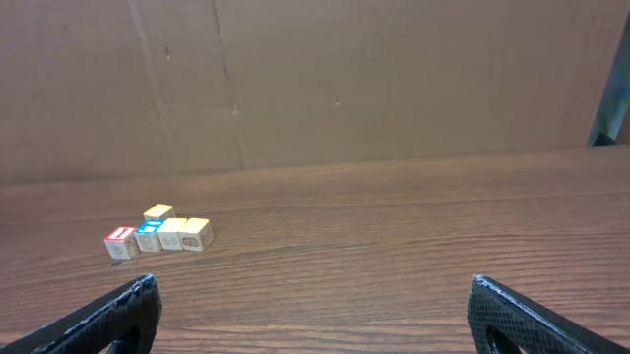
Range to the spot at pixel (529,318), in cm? 6.9 cm
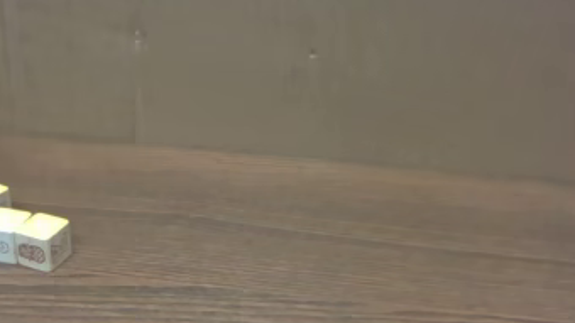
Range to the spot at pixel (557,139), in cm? 63.0 cm
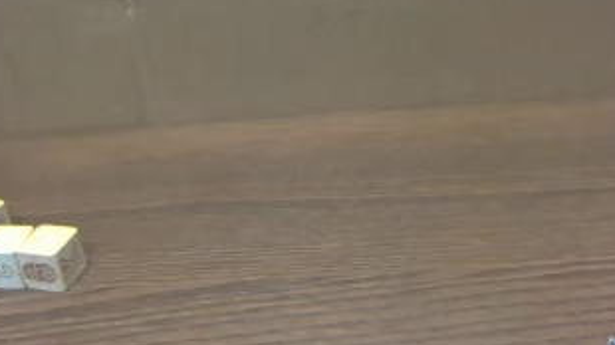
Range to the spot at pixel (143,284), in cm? 41.8 cm
